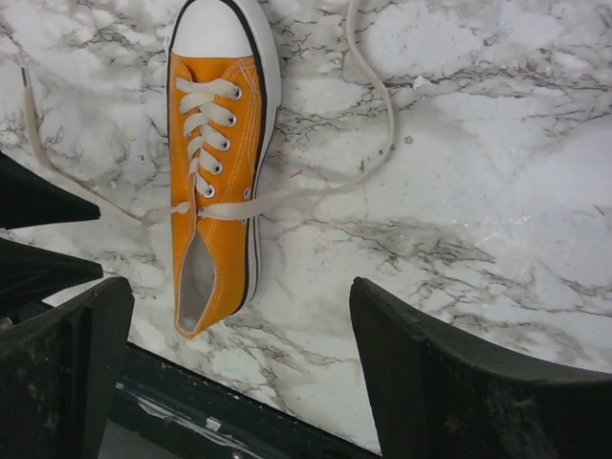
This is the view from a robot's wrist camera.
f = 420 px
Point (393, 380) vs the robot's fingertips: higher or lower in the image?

lower

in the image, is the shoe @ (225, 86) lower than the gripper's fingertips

no

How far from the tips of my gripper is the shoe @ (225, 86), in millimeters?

roughly 163 mm

